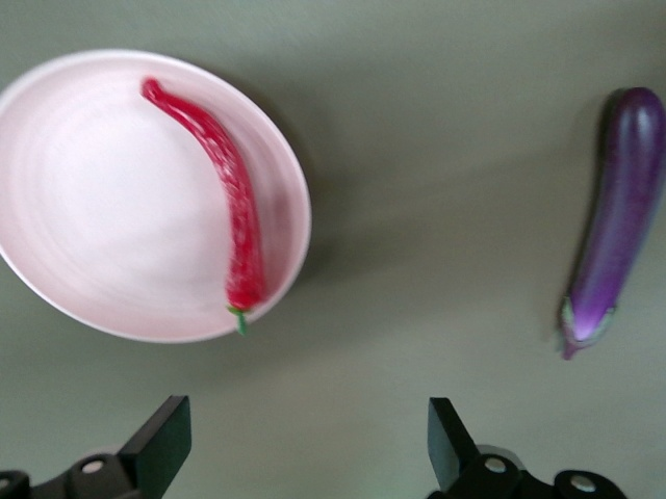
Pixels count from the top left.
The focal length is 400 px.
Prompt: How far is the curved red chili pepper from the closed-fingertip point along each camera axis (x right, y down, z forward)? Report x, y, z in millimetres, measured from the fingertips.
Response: [-54, -40, 126]

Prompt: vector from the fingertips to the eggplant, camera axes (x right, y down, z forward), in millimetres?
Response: [223, -131, 123]

